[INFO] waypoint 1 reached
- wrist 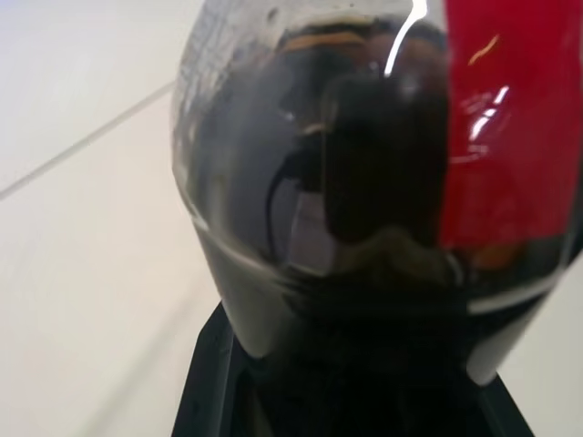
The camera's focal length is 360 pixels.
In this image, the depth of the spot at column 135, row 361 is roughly 154 mm.
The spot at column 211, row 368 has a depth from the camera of 70 mm.
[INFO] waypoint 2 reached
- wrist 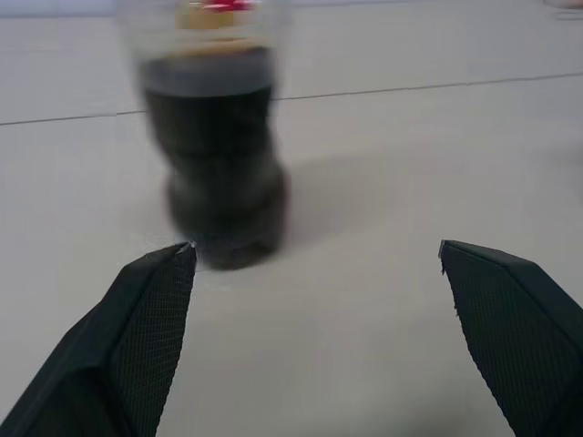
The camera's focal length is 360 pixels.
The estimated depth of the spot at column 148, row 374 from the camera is 68 mm.
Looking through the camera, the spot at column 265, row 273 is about 162 mm away.
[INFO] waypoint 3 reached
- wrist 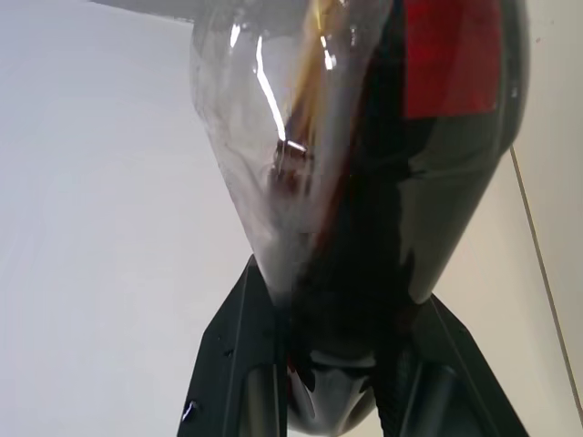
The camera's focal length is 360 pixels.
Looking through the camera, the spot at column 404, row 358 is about 65 mm away.
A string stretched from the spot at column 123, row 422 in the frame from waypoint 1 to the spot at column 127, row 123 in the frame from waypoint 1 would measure 216 mm.
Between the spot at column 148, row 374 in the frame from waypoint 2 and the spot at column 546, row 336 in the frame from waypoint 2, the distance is 73 mm.
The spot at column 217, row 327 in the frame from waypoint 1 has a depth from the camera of 83 mm.
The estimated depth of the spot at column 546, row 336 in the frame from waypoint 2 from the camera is 63 mm.
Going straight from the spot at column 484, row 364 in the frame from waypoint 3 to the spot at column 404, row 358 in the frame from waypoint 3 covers 14 mm.
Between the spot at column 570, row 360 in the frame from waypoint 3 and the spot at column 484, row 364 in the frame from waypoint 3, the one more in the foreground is the spot at column 484, row 364 in the frame from waypoint 3.
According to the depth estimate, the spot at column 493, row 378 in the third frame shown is 63 mm from the camera.
